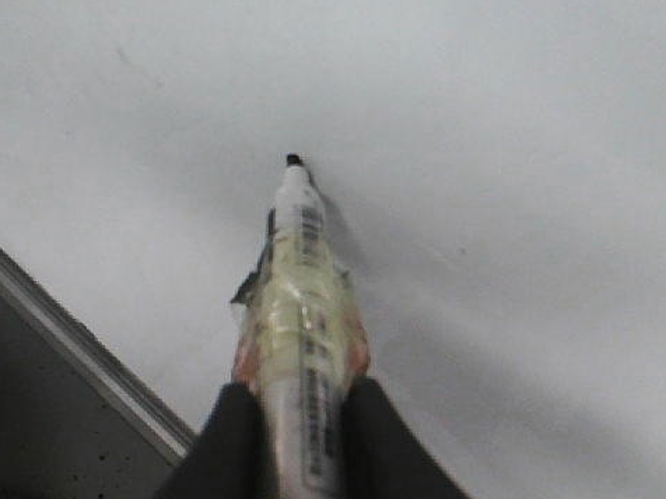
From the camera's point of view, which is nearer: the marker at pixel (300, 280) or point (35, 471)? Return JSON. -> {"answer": "marker at pixel (300, 280)"}
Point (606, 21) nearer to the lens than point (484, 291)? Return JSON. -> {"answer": true}
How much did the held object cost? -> Can't tell from the photo
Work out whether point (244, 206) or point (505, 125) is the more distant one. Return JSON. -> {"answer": "point (244, 206)"}
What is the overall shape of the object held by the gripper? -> Long and narrow, tapering to a tip
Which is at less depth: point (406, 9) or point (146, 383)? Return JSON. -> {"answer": "point (406, 9)"}
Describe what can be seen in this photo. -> A white marker with a black tip, wrapped in yellowish tape, is held between dark gripper fingers and points at a white surface. A grey edge strip runs diagonally across the lower left corner, with a dark area beyond it. The picture is somewhat blurry.
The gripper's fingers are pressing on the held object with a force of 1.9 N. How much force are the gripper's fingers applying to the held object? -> The fingers are applying a force of 1.9 N.
